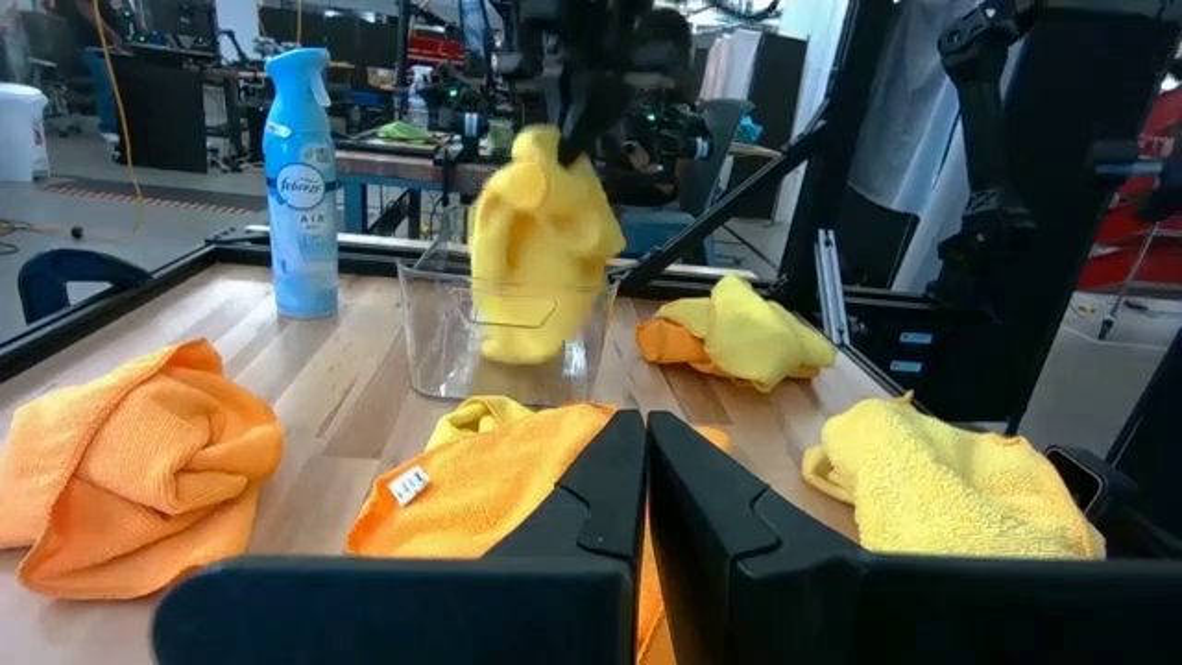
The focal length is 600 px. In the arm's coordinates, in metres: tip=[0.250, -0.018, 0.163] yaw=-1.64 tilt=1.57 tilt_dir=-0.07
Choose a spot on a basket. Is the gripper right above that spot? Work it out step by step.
Basket: pixel (444, 342)
Where the gripper would land: below the image
Gap right in the image: about -0.117 m
Gap up in the image: about 0.336 m
Image right, in the arm's axes = (cos(yaw), sin(yaw)) = (cos(-1.64), sin(-1.64)) = (-0.069, -0.998)
Image up, in the arm's axes = (-sin(yaw), cos(yaw)) = (0.998, -0.069)
Move = gap right * image right + gap up * image up = -0.117 * (-0.069, -0.998) + 0.336 * (0.998, -0.069) = (0.343, 0.094) m
Goal = tip + move = (0.250, -0.018) + (0.343, 0.094) = (0.593, 0.076) m
Distance to move = sqrt(0.343^2 + 0.094^2) = 0.356 m
Lined up (within 0.02 m)? 0.356 >= 0.02, so no
